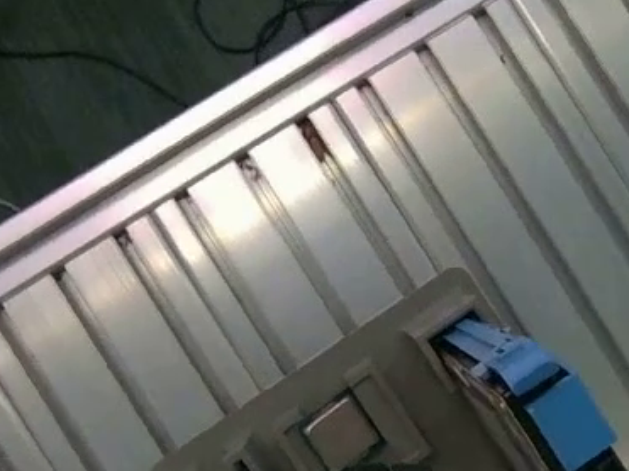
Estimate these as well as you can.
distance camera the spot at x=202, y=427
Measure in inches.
14.8in.
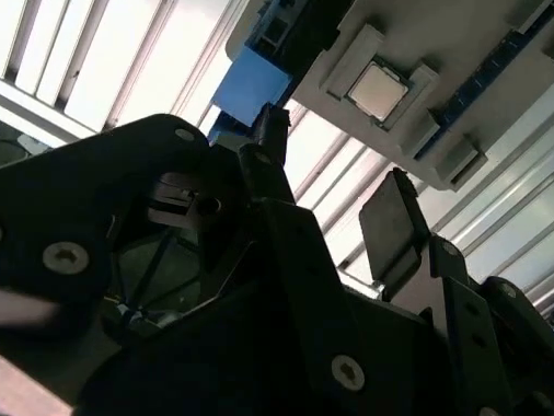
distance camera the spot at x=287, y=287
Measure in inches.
2.9in.
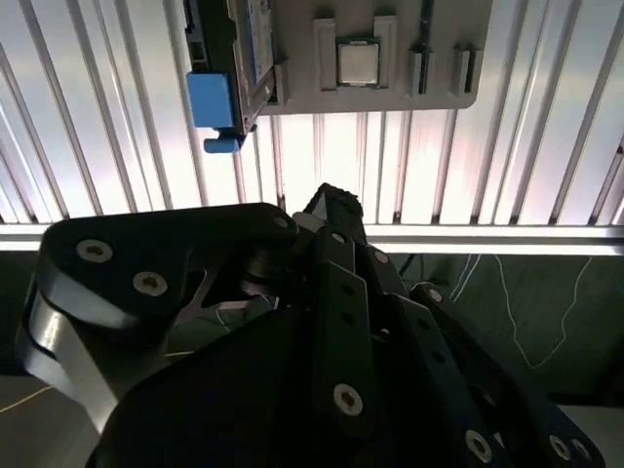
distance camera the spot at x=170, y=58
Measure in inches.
13.1in.
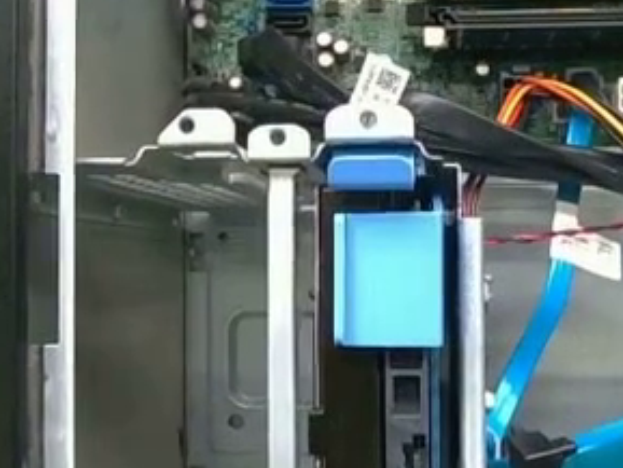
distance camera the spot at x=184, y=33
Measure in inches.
12.2in.
